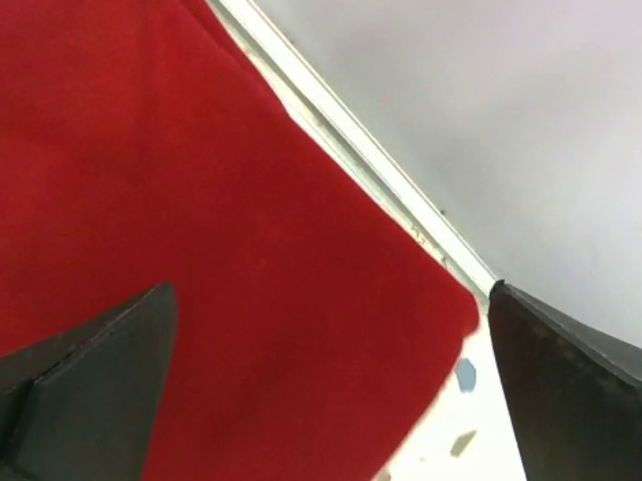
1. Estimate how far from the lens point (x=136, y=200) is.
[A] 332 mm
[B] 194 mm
B
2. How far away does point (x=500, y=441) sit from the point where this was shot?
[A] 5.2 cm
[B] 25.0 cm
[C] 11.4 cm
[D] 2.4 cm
B
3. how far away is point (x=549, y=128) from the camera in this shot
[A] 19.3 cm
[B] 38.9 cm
A
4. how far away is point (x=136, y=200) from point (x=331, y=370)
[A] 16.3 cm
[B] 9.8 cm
B
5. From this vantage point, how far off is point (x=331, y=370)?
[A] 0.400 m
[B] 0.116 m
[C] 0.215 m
C
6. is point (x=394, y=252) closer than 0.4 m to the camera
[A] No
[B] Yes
B
